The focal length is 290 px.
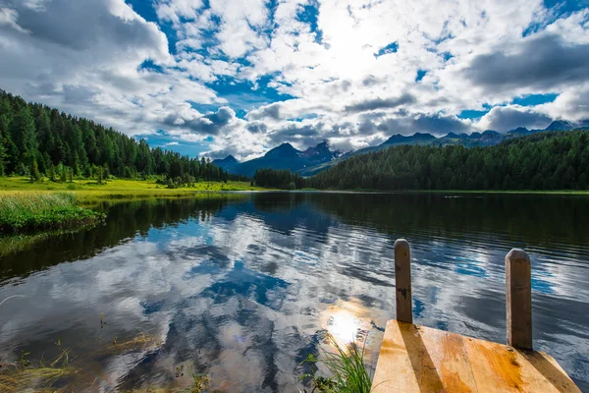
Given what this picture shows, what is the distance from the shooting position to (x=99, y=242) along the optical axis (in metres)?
28.0

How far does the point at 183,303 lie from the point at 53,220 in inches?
1152

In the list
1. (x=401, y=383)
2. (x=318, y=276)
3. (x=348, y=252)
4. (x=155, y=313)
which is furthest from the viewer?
(x=348, y=252)

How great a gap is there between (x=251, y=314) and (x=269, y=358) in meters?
3.56

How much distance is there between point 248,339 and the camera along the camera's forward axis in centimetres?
1078

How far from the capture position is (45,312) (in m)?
12.9

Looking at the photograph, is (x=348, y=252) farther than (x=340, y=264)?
Yes

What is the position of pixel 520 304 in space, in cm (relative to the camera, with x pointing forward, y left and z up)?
(702, -557, -265)

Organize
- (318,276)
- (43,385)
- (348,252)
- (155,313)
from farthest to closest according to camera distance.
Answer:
(348,252) → (318,276) → (155,313) → (43,385)

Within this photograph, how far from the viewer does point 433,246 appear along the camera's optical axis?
27516 millimetres

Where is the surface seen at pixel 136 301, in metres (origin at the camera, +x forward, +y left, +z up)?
(14.41, 7.96, -5.28)

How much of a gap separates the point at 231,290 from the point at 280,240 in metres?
15.5

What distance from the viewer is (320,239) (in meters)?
32.1

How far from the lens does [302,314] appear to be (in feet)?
42.8

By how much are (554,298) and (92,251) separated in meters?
32.3

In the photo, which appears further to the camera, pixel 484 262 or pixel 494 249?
pixel 494 249

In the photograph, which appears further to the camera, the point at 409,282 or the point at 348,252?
the point at 348,252

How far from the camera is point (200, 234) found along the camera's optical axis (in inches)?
1345

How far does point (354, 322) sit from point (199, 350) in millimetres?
6343

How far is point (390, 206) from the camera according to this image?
244 ft

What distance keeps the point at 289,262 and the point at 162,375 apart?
46.5 feet

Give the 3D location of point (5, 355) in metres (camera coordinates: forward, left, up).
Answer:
(9.51, 9.64, -5.29)

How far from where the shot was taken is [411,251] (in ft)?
83.2
